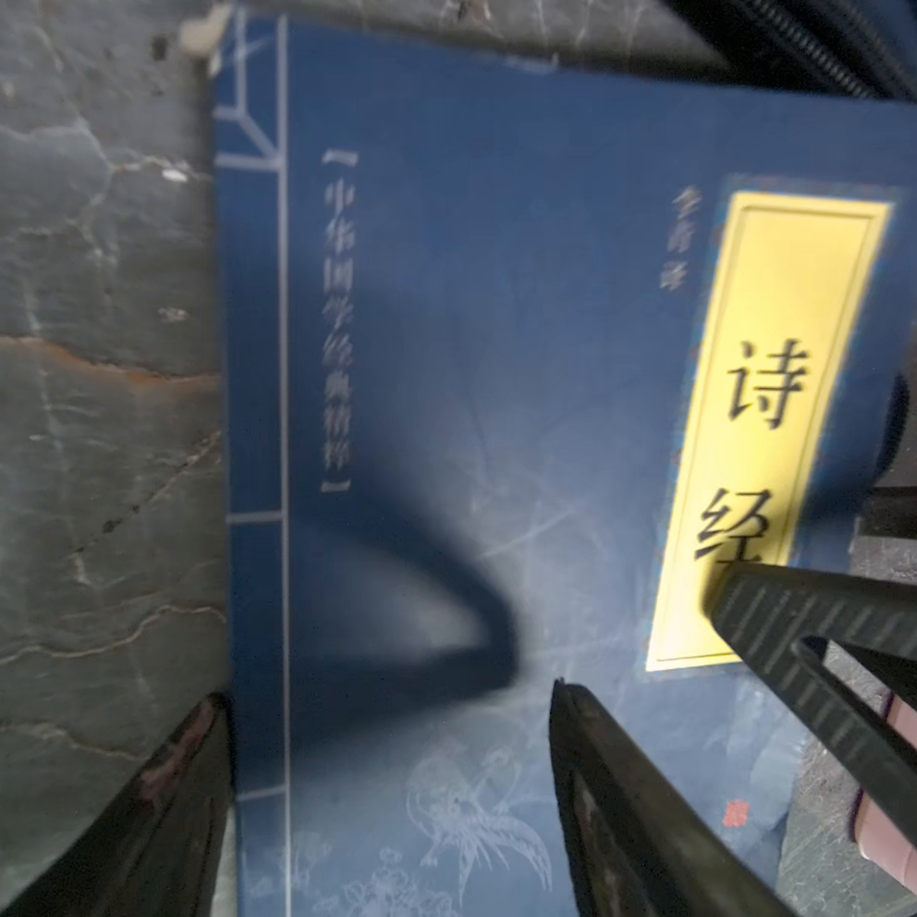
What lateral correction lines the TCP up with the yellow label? 76 mm to the right
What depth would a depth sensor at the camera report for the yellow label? Roughly 94 mm
